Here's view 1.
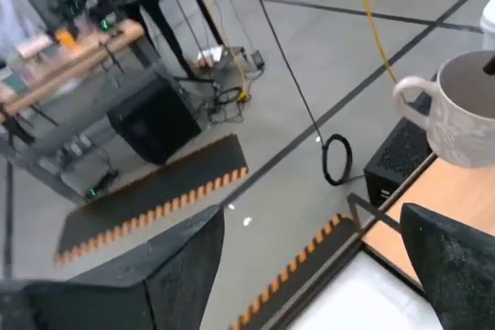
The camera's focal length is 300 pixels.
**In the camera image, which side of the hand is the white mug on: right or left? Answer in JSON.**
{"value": "right"}

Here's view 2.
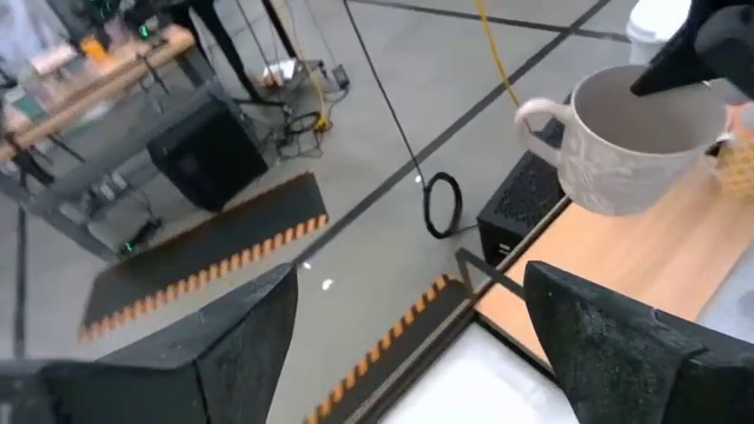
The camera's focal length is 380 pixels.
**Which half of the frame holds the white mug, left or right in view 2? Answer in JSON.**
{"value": "right"}

